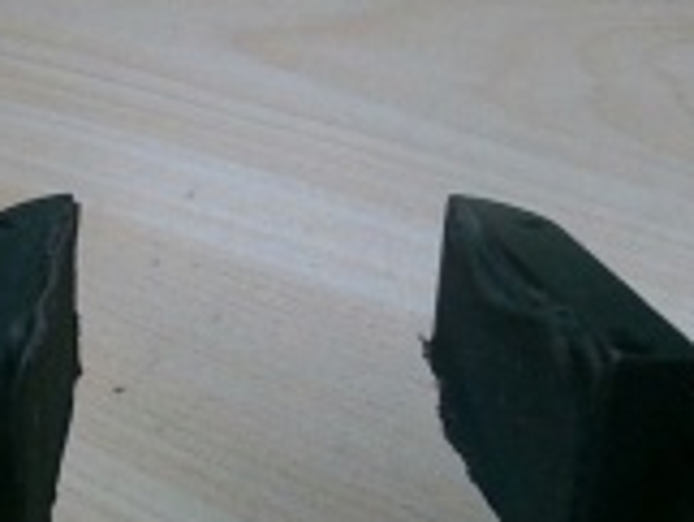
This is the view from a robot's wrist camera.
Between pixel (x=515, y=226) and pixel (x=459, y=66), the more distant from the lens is pixel (x=459, y=66).
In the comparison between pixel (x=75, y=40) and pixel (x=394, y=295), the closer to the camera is pixel (x=394, y=295).
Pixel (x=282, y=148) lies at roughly 19.0 centimeters from the camera.
